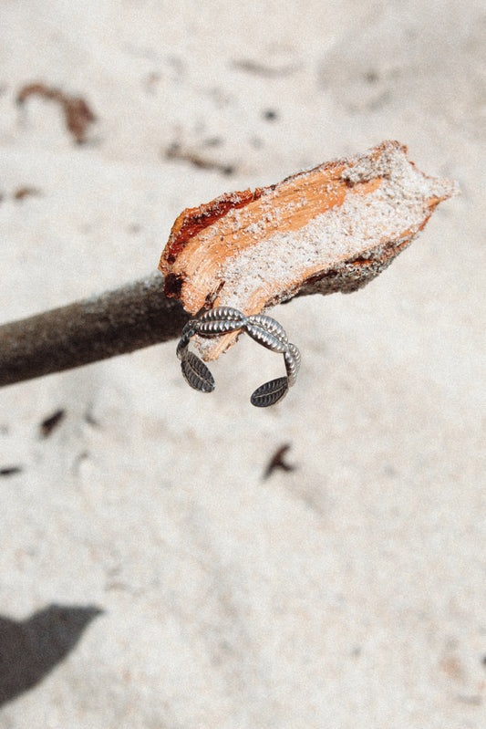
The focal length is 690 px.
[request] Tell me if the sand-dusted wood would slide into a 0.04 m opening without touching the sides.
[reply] yes
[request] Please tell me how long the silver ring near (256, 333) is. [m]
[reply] 0.020
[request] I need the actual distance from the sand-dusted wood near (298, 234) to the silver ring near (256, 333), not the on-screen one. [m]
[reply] 0.019
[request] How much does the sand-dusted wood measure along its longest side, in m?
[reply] 0.050
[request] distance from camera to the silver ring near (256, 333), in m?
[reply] 0.109
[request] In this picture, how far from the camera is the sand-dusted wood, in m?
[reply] 0.115
